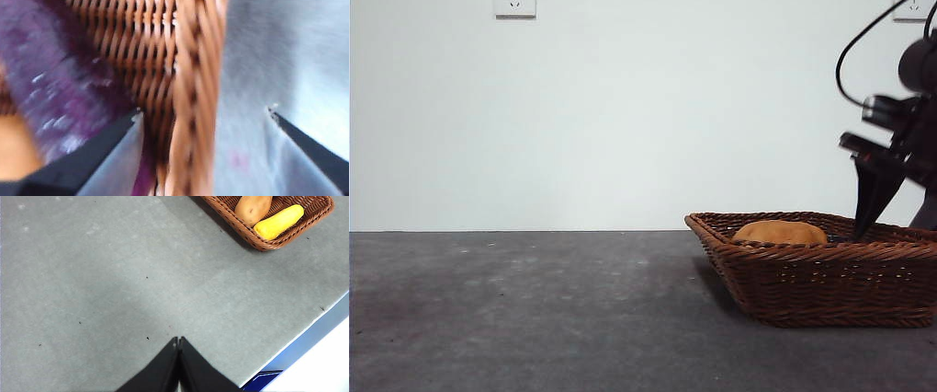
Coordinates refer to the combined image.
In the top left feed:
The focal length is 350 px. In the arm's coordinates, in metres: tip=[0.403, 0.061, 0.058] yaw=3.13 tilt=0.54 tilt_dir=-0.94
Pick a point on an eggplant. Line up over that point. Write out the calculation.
Eggplant: pixel (40, 66)
Where the gripper would land: (209, 116)
Gap right in the picture ≈ -0.074 m
Gap up in the picture ≈ 0.018 m
Picture right, in the arm's axes = (cos(yaw), sin(yaw)) = (cos(3.13), sin(3.13)) = (-1.000, 0.012)
Picture up, in the arm's axes = (-sin(yaw), cos(yaw)) = (-0.012, -1.000)
Move = gap right × picture right + gap up × picture up = -0.074 × (-1.000, 0.012) + 0.018 × (-0.012, -1.000) = (0.074, -0.019) m
New position = tip + move = (0.403, 0.061) + (0.074, -0.019) = (0.477, 0.042) m
Distance to move = √(0.074² + (-0.019)²) = 0.076 m
Lined up before moving (within 0.02 m)? 0.076 ≥ 0.02, so no
